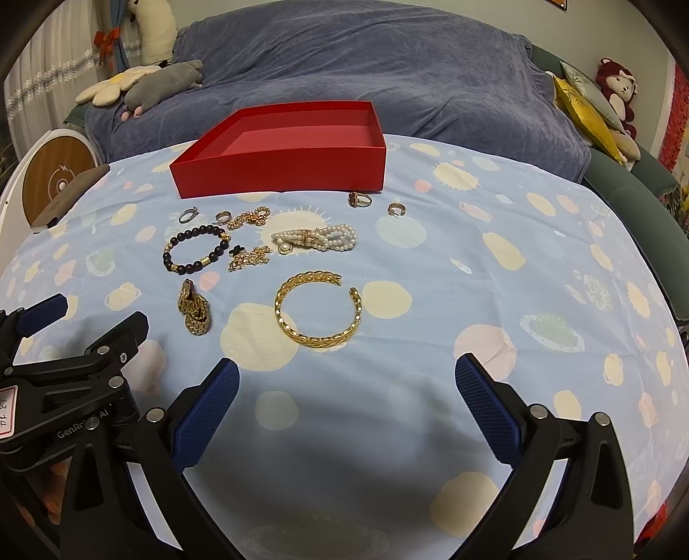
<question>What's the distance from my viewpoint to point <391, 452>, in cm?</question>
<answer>11.7 cm</answer>
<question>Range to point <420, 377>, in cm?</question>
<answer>14.7 cm</answer>
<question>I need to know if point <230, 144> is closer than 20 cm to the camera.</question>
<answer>no</answer>
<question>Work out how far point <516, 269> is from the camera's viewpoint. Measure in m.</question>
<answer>0.206 m</answer>
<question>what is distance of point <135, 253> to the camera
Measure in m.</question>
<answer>0.210 m</answer>
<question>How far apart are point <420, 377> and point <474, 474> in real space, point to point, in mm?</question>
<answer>71 mm</answer>
